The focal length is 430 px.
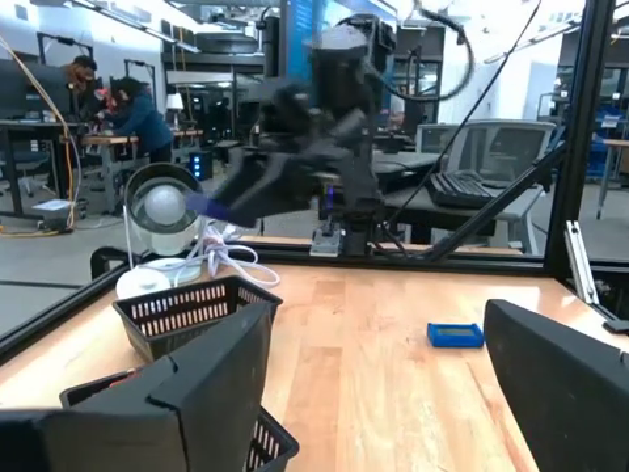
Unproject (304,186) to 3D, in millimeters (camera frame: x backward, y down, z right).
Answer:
(-402, -46, -9)

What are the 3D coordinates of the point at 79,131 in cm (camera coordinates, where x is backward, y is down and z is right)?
(-383.9, -91.9, -207.1)

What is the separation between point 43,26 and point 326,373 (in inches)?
216.70

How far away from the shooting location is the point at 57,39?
4615 mm

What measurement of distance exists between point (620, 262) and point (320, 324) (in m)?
0.620

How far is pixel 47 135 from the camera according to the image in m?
3.766

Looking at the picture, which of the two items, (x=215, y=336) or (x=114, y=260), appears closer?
(x=215, y=336)

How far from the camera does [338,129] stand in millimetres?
448

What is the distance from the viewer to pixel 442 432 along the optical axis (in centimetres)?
35.8

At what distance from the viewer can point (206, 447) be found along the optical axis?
6.9 cm

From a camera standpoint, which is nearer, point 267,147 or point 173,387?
point 173,387

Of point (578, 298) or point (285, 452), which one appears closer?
point (285, 452)

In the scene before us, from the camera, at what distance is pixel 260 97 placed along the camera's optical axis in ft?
1.345

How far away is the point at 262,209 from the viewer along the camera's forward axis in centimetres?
38.8

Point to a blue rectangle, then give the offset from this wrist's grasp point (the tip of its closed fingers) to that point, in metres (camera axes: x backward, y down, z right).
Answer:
[456,333], offset (-0.400, 0.099, 0.158)

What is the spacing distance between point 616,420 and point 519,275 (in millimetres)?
758

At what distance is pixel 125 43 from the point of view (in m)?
5.036

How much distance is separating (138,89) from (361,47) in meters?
3.984
